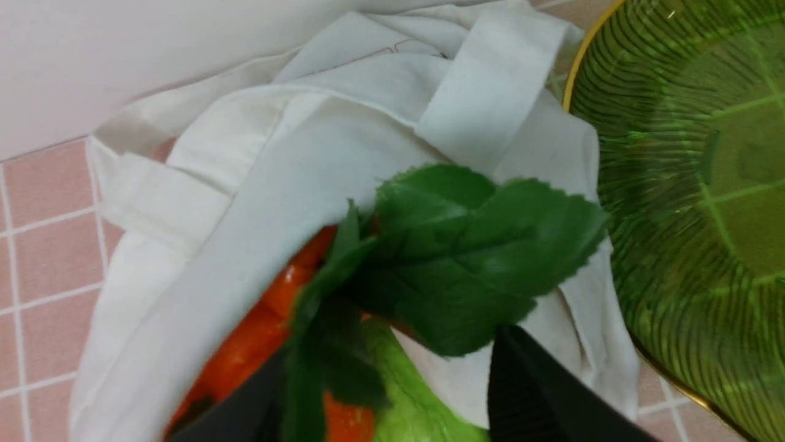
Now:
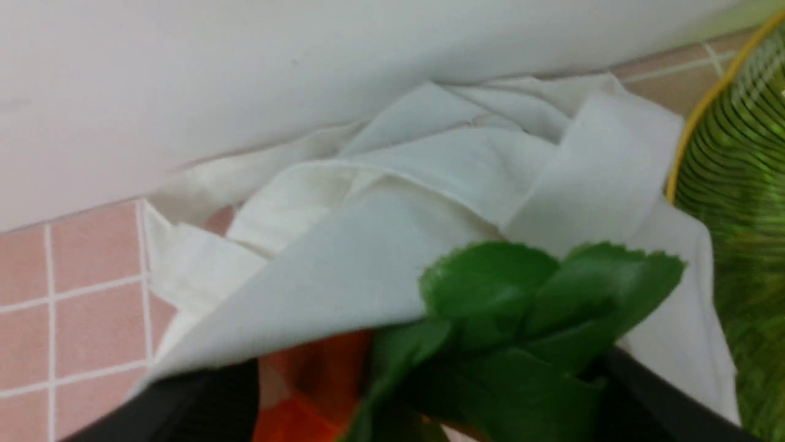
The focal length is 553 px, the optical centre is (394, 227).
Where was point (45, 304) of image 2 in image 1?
[4, 238]
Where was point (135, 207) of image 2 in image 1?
[84, 144]
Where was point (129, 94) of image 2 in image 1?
[64, 26]
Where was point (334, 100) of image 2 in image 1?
[264, 29]
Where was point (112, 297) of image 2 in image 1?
[68, 228]
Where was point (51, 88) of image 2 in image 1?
out of view
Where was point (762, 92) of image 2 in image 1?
[656, 8]
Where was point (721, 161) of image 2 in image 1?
[620, 75]
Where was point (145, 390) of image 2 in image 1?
on the gripper
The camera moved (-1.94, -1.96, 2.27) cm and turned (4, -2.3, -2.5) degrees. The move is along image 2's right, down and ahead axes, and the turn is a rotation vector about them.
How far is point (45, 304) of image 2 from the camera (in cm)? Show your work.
Match in image 1: (4, 238)
Lens distortion: small
Corrected for the turn = (4, 238) rotated by (-4, 2.3, 2.5) degrees = (34, 260)
Parallax in y = 260 - 304 = -44 px
Pixels from centre = 260 - 227 = 33 px
Depth = (focal length × move down - pixels from centre × move ahead) / parallax = (553 × (-1.96) - 33 × 2.27) / (-44) = (-1083.88 - 74.91) / (-44) = -1158.79 / (-44) = 26.3 cm
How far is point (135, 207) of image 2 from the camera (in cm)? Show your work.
Match in image 1: (84, 144)
Lens distortion: small
Corrected for the turn = (84, 144) rotated by (-4, 2.3, 2.5) degrees = (118, 172)
Parallax in y = 172 - 207 = -35 px
Pixels from centre = 172 - 227 = -55 px
Depth = (focal length × move down - pixels from centre × move ahead) / parallax = (553 × (-1.96) - (-55) × 2.27) / (-35) = (-1083.88 - (-124.85)) / (-35) = -959.03 / (-35) = 27.4 cm
